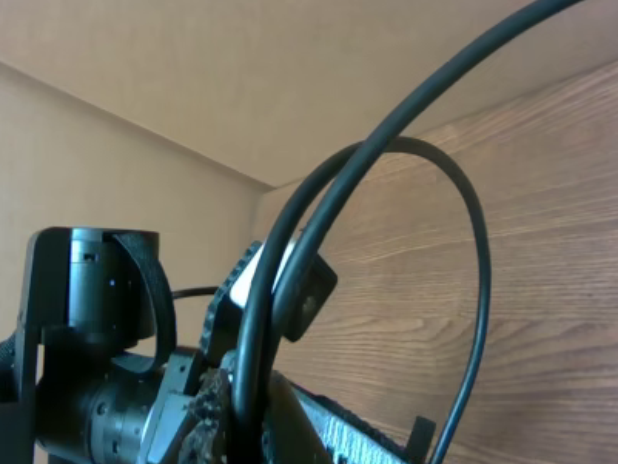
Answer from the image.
hey which is further back, pixel (564, 416) or pixel (295, 88) pixel (295, 88)
Please compute the straight-line distance between pixel (255, 162) and pixel (156, 90). A rough figure will do. about 237 mm
Now find how far pixel (382, 2) is from pixel (51, 198). A rough figure will do. about 623 mm
Guess how far pixel (382, 2) is from the lens. A rough figure will do. about 481 mm
